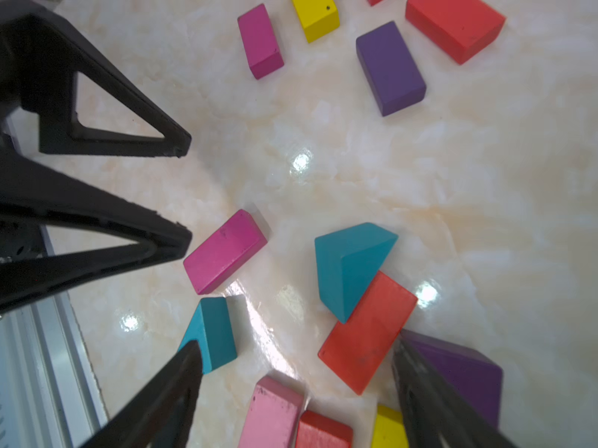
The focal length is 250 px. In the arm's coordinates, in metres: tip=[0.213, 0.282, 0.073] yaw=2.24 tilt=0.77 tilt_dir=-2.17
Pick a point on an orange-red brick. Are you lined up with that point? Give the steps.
Orange-red brick: at (369, 333)
Spot straight below the gripper: (327, 329)
Offset right in the image ≈ 0.025 m
Offset up in the image ≈ 0.002 m
Image right, in the arm's axes = (cos(yaw), sin(yaw)) = (cos(2.24), sin(2.24)) = (-0.620, 0.784)
Image up, in the arm's axes = (-sin(yaw), cos(yaw)) = (-0.784, -0.620)
Move = offset right * image right + offset up * image up = 0.025 * (-0.620, 0.784) + 0.002 * (-0.784, -0.620) = (-0.017, 0.018) m
New position = tip + move = (0.213, 0.282) + (-0.017, 0.018) = (0.196, 0.300) m
Distance to move = sqrt((-0.017)^2 + 0.018^2) = 0.025 m
Lined up (within 0.02 m)? 0.025 >= 0.02, so no
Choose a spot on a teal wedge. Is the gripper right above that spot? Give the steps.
Teal wedge: at (213, 333)
Spot straight below the gripper: (327, 329)
Offset right in the image ≈ -0.067 m
Offset up in the image ≈ -0.003 m
Image right, in the arm's axes = (cos(yaw), sin(yaw)) = (cos(2.24), sin(2.24)) = (-0.620, 0.784)
Image up, in the arm's axes = (-sin(yaw), cos(yaw)) = (-0.784, -0.620)
Move = offset right * image right + offset up * image up = -0.067 * (-0.620, 0.784) + (-0.003) * (-0.784, -0.620) = (0.044, -0.051) m
New position = tip + move = (0.213, 0.282) + (0.044, -0.051) = (0.257, 0.231) m
Distance to move = sqrt(0.044^2 + (-0.051)^2) = 0.067 m
Lined up (within 0.02 m)? 0.067 >= 0.02, so no
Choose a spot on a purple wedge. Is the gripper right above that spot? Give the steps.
Purple wedge: at (462, 368)
Spot straight below the gripper: (327, 329)
Offset right in the image ≈ 0.065 m
Offset up in the image ≈ -0.008 m
Image right, in the arm's axes = (cos(yaw), sin(yaw)) = (cos(2.24), sin(2.24)) = (-0.620, 0.784)
Image up, in the arm's axes = (-sin(yaw), cos(yaw)) = (-0.784, -0.620)
Move = offset right * image right + offset up * image up = 0.065 * (-0.620, 0.784) + (-0.008) * (-0.784, -0.620) = (-0.034, 0.056) m
New position = tip + move = (0.213, 0.282) + (-0.034, 0.056) = (0.179, 0.338) m
Distance to move = sqrt((-0.034)^2 + 0.056^2) = 0.066 m
Lined up (within 0.02 m)? 0.066 >= 0.02, so no
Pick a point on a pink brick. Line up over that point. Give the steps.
Pink brick: at (274, 415)
Spot straight below the gripper: (327, 329)
Offset right in the image ≈ -0.029 m
Offset up in the image ≈ -0.041 m
Image right, in the arm's axes = (cos(yaw), sin(yaw)) = (cos(2.24), sin(2.24)) = (-0.620, 0.784)
Image up, in the arm's axes = (-sin(yaw), cos(yaw)) = (-0.784, -0.620)
Move = offset right * image right + offset up * image up = -0.029 * (-0.620, 0.784) + (-0.041) * (-0.784, -0.620) = (0.050, 0.003) m
New position = tip + move = (0.213, 0.282) + (0.050, 0.003) = (0.263, 0.285) m
Distance to move = sqrt(0.050^2 + 0.003^2) = 0.050 m
Lined up already (within 0.02 m)? 0.050 >= 0.02, so no
